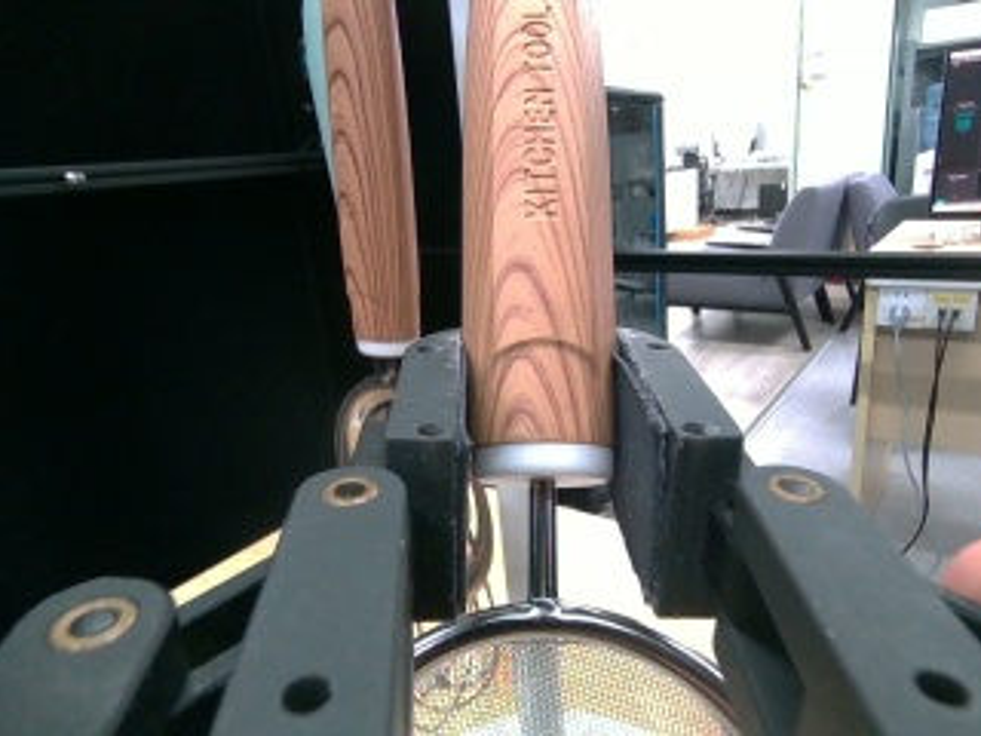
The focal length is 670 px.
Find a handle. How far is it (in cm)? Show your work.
Location: (538, 222)
Endpoints: (467, 243), (608, 243)
Apparent size = 608 - 467 = 141 px
Actual size: about 2.3 cm
Distance = focal length * actual size / apparent size = 670 * 2.3 / 141 = 10.9 cm
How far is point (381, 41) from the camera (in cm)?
17.3
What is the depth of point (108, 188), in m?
1.084
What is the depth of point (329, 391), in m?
1.505
